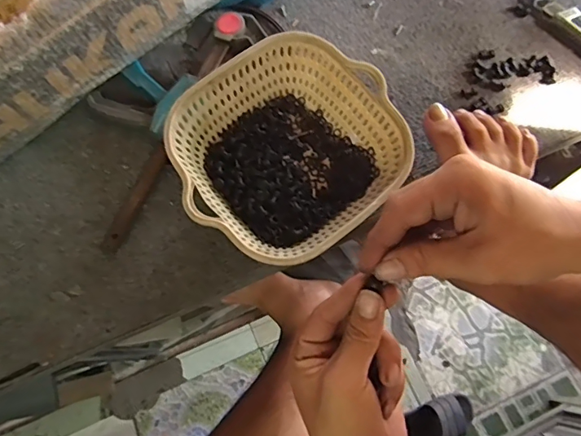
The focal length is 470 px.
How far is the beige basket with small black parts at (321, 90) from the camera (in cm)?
46.8
